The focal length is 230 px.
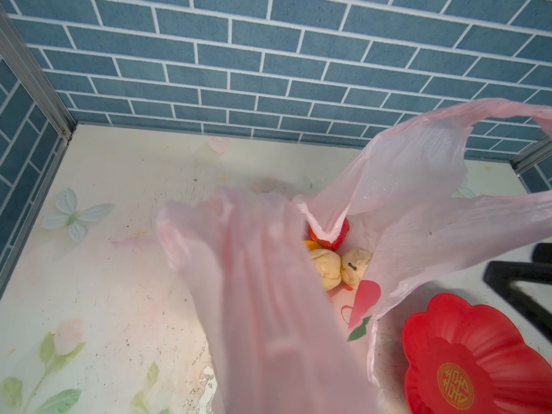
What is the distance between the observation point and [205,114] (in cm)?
54.9

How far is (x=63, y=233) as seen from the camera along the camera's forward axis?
0.38 m

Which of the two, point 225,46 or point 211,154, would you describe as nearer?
point 225,46

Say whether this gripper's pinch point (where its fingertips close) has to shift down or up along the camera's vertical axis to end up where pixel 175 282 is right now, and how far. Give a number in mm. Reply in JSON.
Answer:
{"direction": "down", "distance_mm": 63}

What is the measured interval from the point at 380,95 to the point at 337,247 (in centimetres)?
33.9

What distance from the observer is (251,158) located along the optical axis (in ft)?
1.79

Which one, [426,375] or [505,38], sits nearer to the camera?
[426,375]

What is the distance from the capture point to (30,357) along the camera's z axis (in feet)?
0.93

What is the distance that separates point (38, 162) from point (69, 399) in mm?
444

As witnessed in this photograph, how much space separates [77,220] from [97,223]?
0.04 metres

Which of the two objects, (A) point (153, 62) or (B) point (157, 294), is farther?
(A) point (153, 62)

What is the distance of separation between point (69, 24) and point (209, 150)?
299mm

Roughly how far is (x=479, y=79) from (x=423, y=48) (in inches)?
6.34

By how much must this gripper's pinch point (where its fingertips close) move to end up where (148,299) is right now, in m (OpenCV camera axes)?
(-0.201, 0.084, 0.265)

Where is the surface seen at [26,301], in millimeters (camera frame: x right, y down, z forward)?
(-391, 136, 315)

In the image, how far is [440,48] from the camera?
482 mm

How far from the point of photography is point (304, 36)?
0.44m

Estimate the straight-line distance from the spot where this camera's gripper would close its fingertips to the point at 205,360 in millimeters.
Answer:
305

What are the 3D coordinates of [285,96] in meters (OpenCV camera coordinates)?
(0.016, -0.224, 0.532)

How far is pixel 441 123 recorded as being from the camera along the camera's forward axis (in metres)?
0.23

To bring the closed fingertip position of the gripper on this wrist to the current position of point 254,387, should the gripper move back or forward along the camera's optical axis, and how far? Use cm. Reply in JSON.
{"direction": "back", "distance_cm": 2.2}

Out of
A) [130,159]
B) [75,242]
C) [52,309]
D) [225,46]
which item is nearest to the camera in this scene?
[52,309]

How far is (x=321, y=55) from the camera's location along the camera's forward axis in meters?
0.47

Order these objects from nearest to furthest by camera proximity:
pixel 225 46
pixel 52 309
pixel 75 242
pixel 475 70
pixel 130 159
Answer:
pixel 52 309 → pixel 75 242 → pixel 225 46 → pixel 130 159 → pixel 475 70

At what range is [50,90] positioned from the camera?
455 millimetres

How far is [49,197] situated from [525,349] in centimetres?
86.4

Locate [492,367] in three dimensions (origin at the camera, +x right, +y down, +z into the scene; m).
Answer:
(0.365, 0.253, 0.411)
